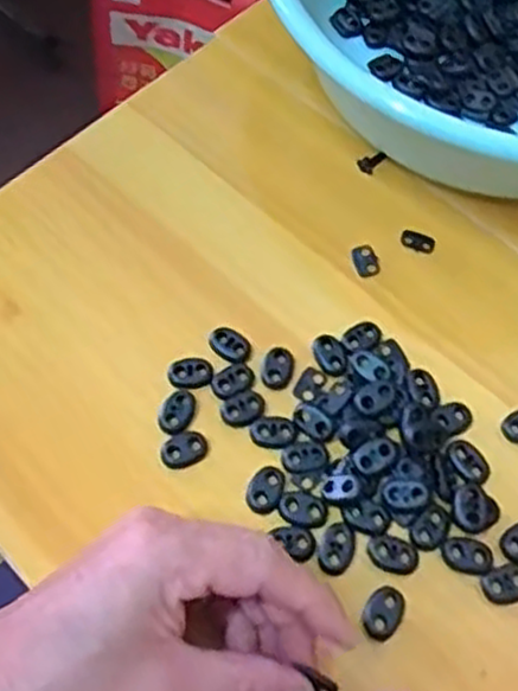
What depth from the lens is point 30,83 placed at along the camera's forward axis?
3.470 feet

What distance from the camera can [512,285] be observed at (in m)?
0.480

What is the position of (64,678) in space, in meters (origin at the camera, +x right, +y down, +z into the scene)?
(-0.068, 0.114, 0.325)

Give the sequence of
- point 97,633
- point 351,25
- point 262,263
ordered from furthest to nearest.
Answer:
point 351,25 → point 262,263 → point 97,633

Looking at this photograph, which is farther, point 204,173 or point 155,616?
point 204,173

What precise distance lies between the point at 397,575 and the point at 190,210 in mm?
215

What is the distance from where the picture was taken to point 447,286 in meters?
0.474

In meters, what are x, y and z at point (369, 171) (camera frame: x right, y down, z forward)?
(0.065, -0.102, 0.500)

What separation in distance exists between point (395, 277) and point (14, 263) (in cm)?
20.5

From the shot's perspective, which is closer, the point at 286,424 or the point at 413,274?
the point at 286,424

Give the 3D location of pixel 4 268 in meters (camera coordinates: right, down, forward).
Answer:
(-0.136, -0.041, 0.458)

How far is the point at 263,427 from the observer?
43.1cm

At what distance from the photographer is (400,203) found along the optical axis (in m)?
0.493

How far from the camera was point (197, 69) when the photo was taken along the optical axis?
1.731ft

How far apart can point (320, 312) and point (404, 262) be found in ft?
0.190

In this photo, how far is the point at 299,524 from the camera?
1.353 feet

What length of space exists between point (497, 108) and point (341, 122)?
95 mm

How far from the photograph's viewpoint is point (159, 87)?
0.527 metres

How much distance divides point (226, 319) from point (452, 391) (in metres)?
0.118

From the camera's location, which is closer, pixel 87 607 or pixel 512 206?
pixel 87 607

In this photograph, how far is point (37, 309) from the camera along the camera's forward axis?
1.480 ft

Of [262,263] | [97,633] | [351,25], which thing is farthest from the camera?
[351,25]

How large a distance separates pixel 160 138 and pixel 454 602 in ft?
0.970
